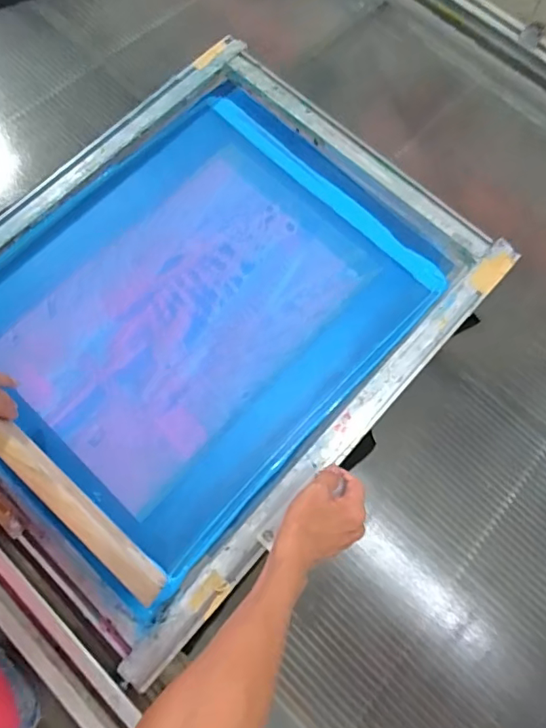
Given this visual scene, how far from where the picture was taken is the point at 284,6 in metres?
0.97

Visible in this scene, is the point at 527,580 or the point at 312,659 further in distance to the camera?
the point at 527,580

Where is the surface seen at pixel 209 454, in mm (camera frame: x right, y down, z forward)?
(-85, 117, 650)

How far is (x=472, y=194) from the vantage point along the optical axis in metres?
0.85

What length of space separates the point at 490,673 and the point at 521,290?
52.5cm

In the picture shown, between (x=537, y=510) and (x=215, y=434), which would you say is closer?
(x=215, y=434)

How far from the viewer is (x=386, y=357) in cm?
69.8

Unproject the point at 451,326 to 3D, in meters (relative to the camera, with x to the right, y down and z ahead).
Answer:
(0.240, -0.052, 0.709)

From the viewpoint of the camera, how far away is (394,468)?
27.59 inches

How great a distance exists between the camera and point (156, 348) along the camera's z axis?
676mm

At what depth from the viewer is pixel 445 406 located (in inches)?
28.89

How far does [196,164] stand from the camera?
76.7 centimetres

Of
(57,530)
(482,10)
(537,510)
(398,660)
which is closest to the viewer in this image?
(57,530)

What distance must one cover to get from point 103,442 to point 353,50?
85.2 cm

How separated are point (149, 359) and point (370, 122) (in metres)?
0.63

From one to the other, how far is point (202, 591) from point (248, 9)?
1042mm

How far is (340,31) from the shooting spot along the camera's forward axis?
3.220ft

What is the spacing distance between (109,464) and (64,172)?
0.42 metres

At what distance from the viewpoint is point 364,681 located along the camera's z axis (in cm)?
62.3

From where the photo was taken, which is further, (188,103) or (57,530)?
(188,103)

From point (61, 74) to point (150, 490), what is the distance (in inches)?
26.85

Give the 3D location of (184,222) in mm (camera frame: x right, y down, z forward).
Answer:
(-135, -214, 732)

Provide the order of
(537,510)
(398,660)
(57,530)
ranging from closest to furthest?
(57,530)
(398,660)
(537,510)
